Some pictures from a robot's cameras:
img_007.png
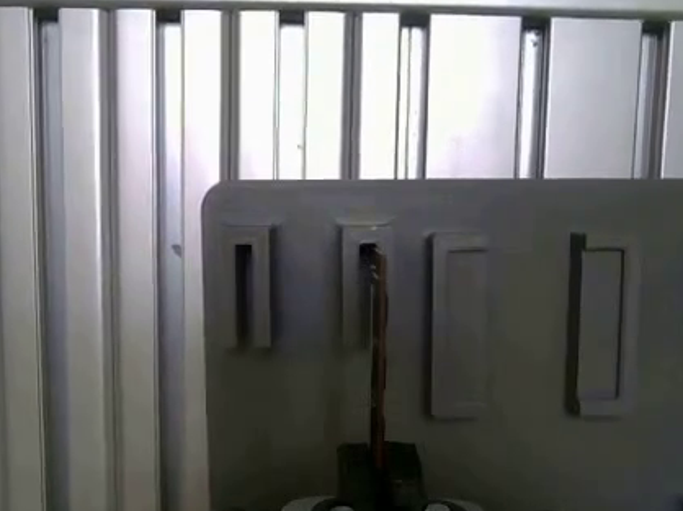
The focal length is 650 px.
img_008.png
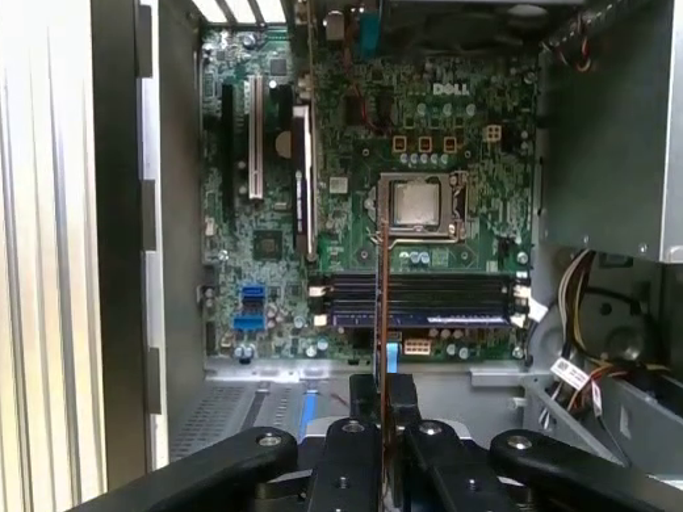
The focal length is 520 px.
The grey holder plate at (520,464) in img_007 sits 21 centimeters from the camera.
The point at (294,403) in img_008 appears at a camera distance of 36 centimeters.
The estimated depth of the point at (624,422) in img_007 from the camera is 21 centimeters.
